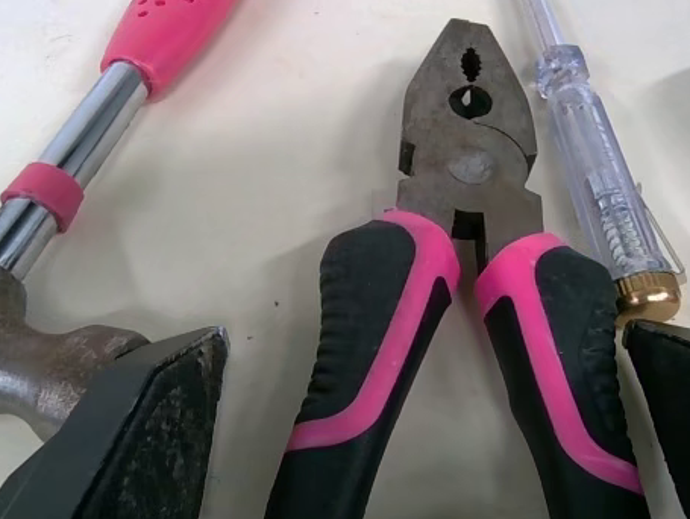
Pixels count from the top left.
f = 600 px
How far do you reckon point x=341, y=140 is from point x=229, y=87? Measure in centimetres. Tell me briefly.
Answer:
Roughly 3.2 cm.
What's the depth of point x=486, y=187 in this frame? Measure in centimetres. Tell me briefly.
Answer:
The depth is 10.9 cm.
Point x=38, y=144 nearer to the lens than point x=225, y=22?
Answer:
yes
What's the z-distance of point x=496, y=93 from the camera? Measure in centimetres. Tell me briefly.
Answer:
About 12.1 cm from the camera.
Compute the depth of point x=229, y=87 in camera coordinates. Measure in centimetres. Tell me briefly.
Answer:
Roughly 14.3 cm.
